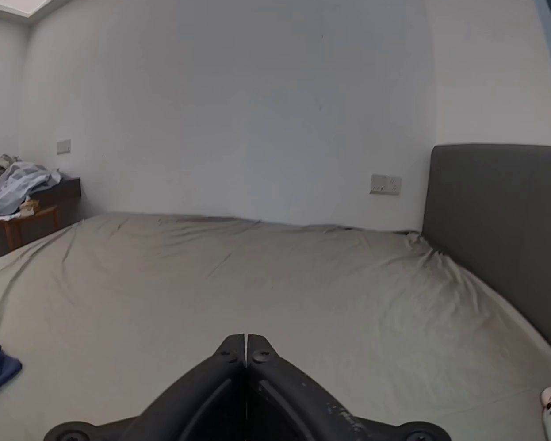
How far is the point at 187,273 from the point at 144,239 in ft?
1.295

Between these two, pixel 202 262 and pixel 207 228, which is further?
pixel 207 228

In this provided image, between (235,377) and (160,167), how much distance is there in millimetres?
1478

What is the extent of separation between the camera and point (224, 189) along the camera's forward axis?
1.350 meters

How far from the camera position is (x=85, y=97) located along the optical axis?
1.264 metres

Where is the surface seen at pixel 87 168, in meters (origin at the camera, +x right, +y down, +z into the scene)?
(-1.289, -0.374, 1.390)

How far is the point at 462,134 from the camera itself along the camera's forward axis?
930 mm

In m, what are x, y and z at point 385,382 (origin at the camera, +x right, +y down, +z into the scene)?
(0.209, 0.291, 0.371)

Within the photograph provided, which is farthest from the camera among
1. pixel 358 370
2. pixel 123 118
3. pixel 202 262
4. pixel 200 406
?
pixel 123 118

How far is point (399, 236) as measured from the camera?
4.074ft

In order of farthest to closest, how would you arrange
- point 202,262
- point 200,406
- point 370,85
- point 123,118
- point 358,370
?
1. point 123,118
2. point 370,85
3. point 202,262
4. point 358,370
5. point 200,406

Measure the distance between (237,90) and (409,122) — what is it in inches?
36.72

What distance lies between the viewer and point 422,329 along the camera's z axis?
0.512 m

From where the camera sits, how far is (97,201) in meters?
1.439

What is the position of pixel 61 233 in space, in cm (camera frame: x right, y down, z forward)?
(-107.6, 5.7, 95.4)

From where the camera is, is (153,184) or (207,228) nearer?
(207,228)

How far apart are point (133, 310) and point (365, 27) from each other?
1.625 meters

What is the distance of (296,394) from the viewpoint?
0.207ft

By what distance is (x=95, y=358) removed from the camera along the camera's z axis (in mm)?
349

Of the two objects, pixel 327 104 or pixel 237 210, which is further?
pixel 237 210

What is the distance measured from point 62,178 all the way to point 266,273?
1.596 metres

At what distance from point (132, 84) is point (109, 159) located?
506 mm

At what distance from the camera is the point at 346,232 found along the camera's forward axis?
125.3 centimetres
